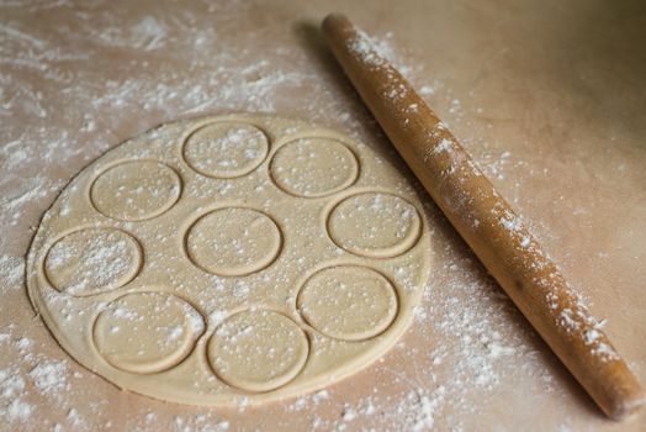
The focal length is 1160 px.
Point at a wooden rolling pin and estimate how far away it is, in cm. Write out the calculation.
Pixel: (486, 221)
Endpoints: (327, 17), (634, 410)
Span in pixels = √((634 - 327)² + (410 - 17)²) = 499 px
True span ≈ 37.0 cm
Depth = focal length · true span / span in pixels = 1160 · 37.0 / 499 = 86.0 cm
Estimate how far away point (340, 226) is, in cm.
89.7
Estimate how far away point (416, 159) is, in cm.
92.2
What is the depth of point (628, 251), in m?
0.890
